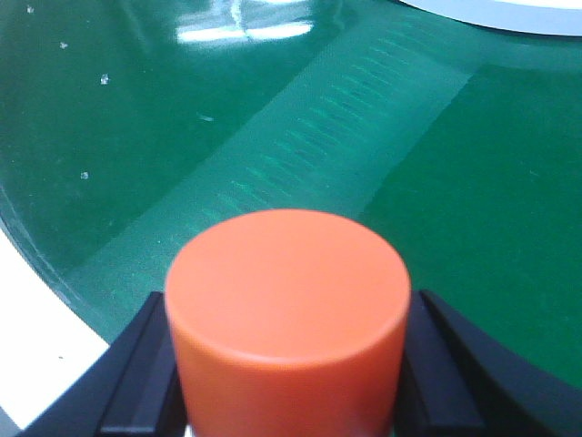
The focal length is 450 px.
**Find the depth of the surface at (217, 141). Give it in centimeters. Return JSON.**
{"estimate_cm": 42.3}

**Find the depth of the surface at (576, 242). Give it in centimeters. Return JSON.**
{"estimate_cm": 33.8}

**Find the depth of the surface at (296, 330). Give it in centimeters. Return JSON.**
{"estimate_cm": 7.8}

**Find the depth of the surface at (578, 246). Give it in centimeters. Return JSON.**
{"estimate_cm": 33.6}

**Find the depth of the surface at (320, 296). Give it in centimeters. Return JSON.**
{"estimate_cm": 8.6}

